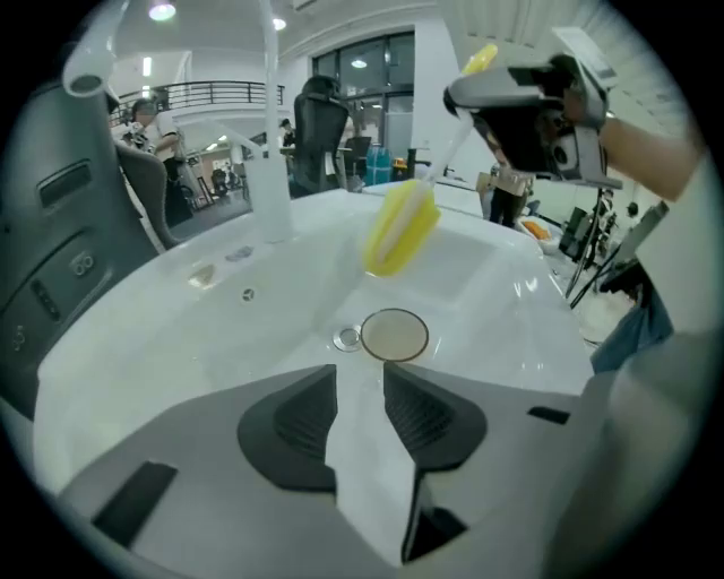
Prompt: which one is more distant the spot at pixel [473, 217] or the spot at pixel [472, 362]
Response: Of the spot at pixel [473, 217] and the spot at pixel [472, 362], the camera is farther from the spot at pixel [473, 217].

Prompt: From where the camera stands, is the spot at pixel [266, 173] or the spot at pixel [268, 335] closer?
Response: Measured from the camera, the closer of the spot at pixel [266, 173] and the spot at pixel [268, 335] is the spot at pixel [266, 173].

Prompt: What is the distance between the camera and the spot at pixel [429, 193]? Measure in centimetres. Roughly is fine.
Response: In this image, the depth of the spot at pixel [429, 193] is roughly 13 cm.

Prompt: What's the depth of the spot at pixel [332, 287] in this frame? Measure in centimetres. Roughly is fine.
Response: Relative to the camera, the spot at pixel [332, 287] sits at a depth of 33 cm.

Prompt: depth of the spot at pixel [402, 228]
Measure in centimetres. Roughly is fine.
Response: The depth at the spot at pixel [402, 228] is 13 cm.

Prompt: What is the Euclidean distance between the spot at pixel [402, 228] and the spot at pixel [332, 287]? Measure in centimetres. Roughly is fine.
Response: The vector from the spot at pixel [402, 228] to the spot at pixel [332, 287] has a length of 22 cm.

